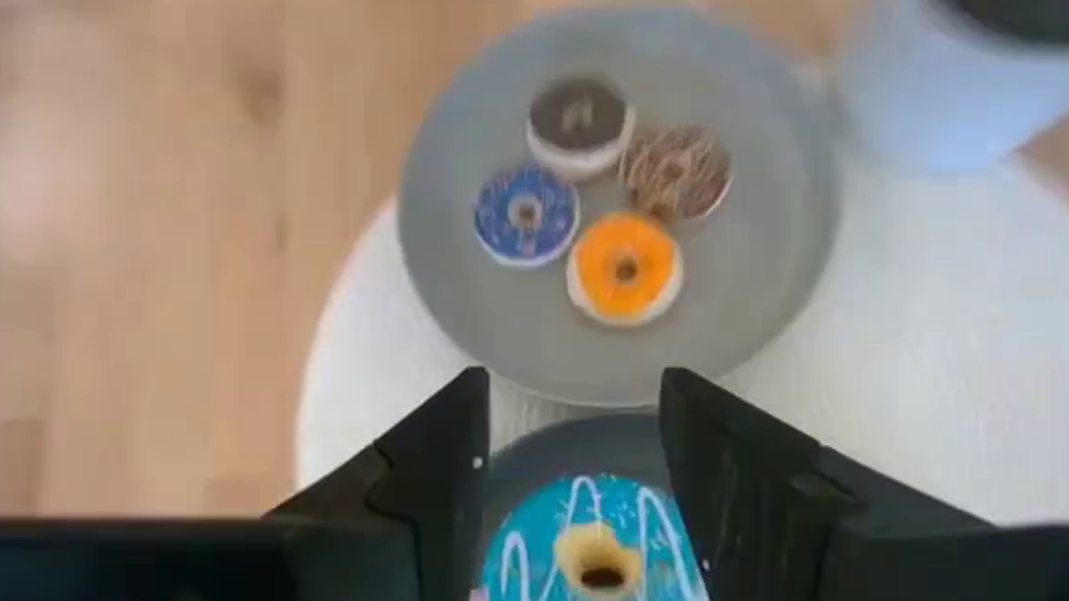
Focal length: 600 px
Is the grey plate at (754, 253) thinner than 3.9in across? no
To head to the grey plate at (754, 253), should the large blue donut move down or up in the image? up
